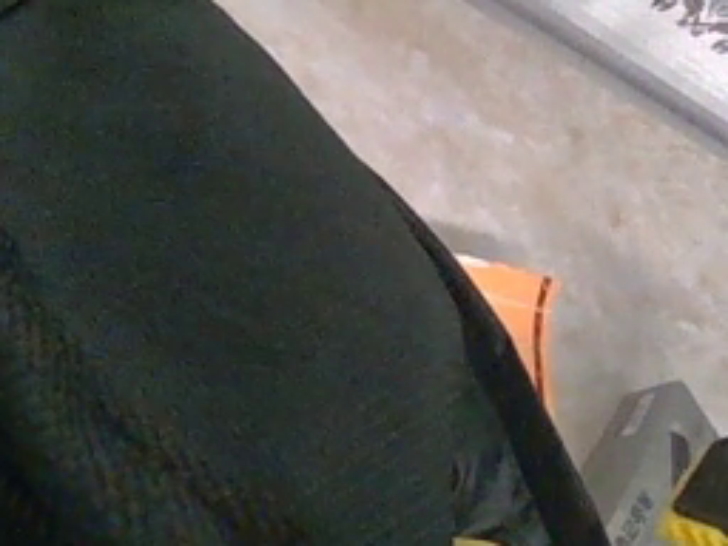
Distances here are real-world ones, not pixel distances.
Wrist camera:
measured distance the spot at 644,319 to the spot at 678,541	176mm
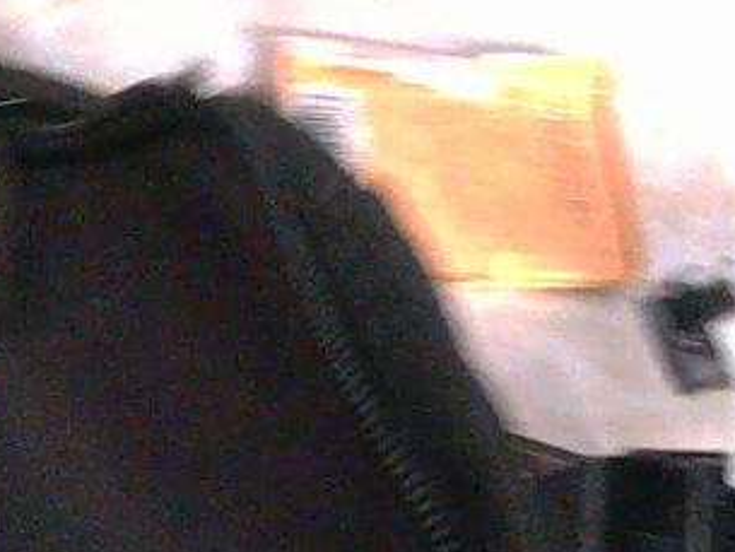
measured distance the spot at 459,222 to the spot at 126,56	158mm
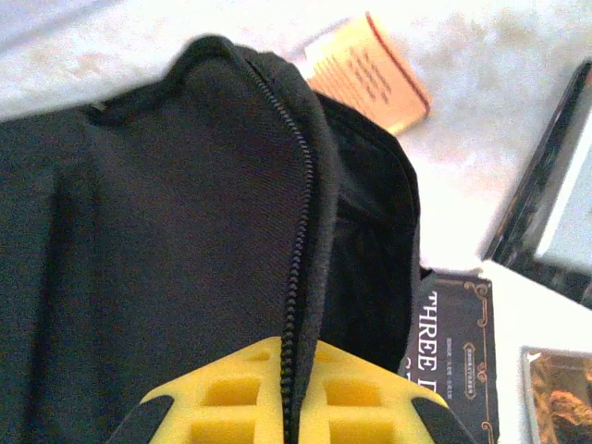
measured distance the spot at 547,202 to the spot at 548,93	110mm
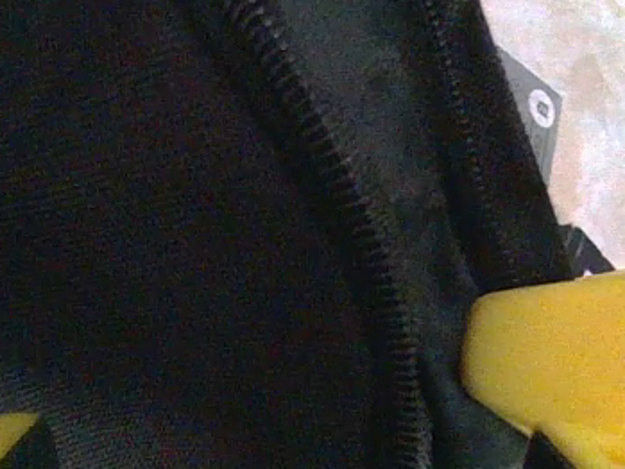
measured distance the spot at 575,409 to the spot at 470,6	60mm
